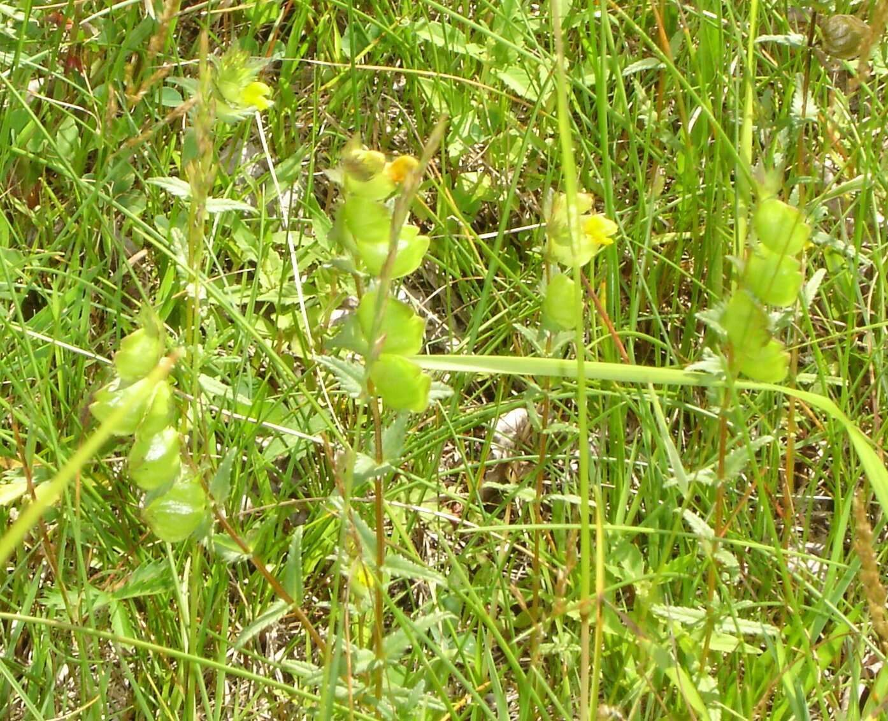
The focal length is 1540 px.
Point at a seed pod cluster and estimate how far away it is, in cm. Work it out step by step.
Pixel: (152, 436)
Endpoints: (125, 339), (180, 540)
Span in pixels = √((180 − 125)² + (540 − 339)²) = 208 px
Actual span ≈ 4.4 cm
Distance from the camera = focal length × actual span / span in pixels = 1540 × 4.4 / 208 = 32.6 cm
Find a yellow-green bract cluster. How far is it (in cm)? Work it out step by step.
Pixel: (373, 259)
Endpoints: (357, 142), (402, 409)
Span in pixels = √((402 − 357)² + (409 − 142)²) = 271 px
Actual span ≈ 5.5 cm
Distance from the camera = focal length × actual span / span in pixels = 1540 × 5.5 / 271 = 31.3 cm
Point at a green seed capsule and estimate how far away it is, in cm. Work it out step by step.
Pixel: (177, 510)
Endpoints: (157, 534), (200, 484)
Span in pixels = √((200 − 157)² + (534 − 484)²) = 66 px
Actual span ≈ 1.4 cm
Distance from the camera = focal length × actual span / span in pixels = 1540 × 1.4 / 66 = 32.7 cm
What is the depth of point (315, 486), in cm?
48.4
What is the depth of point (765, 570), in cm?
45.9
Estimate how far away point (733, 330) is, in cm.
34.4
